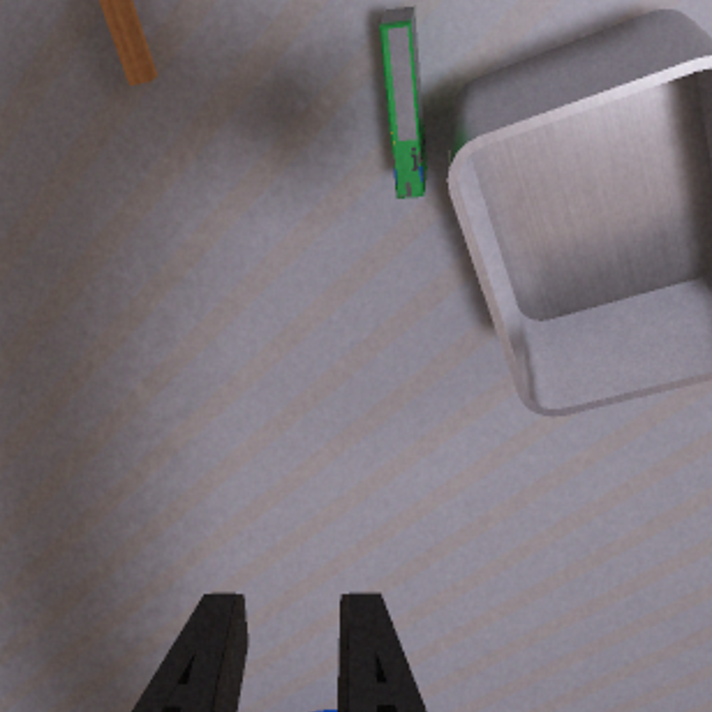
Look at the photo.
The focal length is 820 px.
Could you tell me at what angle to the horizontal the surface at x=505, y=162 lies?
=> 0 deg.
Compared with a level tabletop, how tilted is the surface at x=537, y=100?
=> 90 deg.
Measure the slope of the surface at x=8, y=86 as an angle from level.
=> 0 deg.
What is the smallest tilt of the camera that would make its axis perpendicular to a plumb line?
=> 58 deg.
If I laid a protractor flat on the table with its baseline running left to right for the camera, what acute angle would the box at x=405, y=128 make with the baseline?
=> 83 deg.
